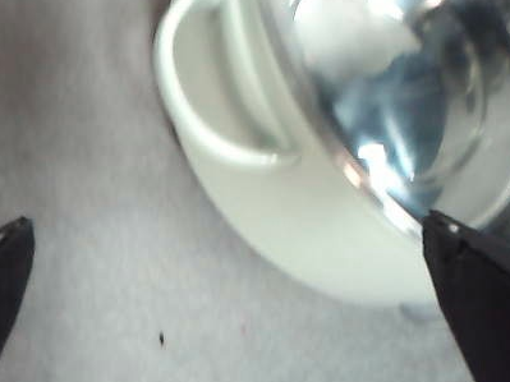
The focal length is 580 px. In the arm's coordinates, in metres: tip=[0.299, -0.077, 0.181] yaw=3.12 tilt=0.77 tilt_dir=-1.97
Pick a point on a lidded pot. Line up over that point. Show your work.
Lidded pot: at (253, 129)
Where the gripper would land: (113, 284)
Gap right in the picture ≈ 0.028 m
Gap up in the picture ≈ 0.045 m
Picture right, in the arm's axes = (cos(yaw), sin(yaw)) = (cos(3.12), sin(3.12)) = (-1.000, 0.022)
Picture up, in the arm's axes = (-sin(yaw), cos(yaw)) = (-0.022, -1.000)
Move = gap right × picture right + gap up × picture up = 0.028 × (-1.000, 0.022) + 0.045 × (-0.022, -1.000) = (-0.029, -0.044) m
New position = tip + move = (0.299, -0.077) + (-0.029, -0.044) = (0.270, -0.121) m
Distance to move = √((-0.029)² + (-0.044)²) = 0.053 m
Lined up before the move (within 0.02 m)? 0.053 ≥ 0.02, so no
